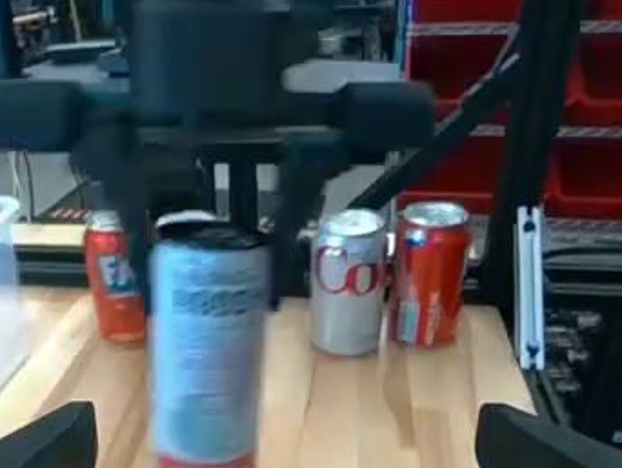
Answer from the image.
Distance from the claw tips to the red can at (435, 237) is estimated at 422 millimeters.
